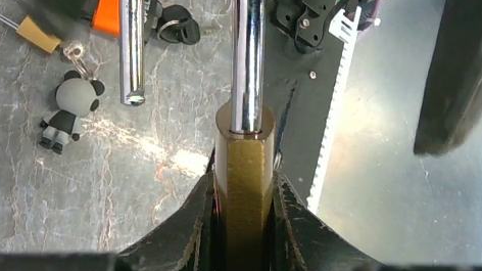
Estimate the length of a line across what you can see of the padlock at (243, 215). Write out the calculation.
Physical span ~ 1.3 cm
Edges: (217, 214), (269, 216)
Apparent span = sqrt((269 - 217)**2 + (216 - 214)**2) = 52 px
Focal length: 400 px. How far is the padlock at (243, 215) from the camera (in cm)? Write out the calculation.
Distance = focal length * physical span / apparent span = 400 * 1.3 / 52 = 10.0 cm
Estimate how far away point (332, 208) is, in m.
0.422
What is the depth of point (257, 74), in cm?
9.6
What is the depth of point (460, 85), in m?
0.070
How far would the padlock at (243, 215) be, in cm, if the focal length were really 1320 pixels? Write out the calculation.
Distance = focal length * physical span / apparent span = 1320 * 1.3 / 52 = 33.0 cm
